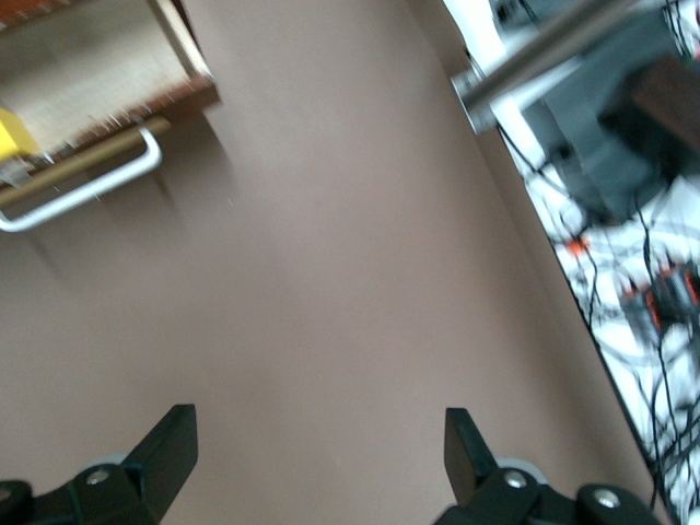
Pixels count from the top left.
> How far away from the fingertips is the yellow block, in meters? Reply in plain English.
My estimate: 0.42 m.
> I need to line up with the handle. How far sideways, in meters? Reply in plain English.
Roughly 0.19 m to the left.
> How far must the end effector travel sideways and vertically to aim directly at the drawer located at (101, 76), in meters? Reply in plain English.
Jog 0.25 m to the left and 0.22 m up.
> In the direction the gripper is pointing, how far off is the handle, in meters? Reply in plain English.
Something like 0.27 m.
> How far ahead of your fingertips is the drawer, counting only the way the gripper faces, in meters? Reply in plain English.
0.30 m from the fingertips.
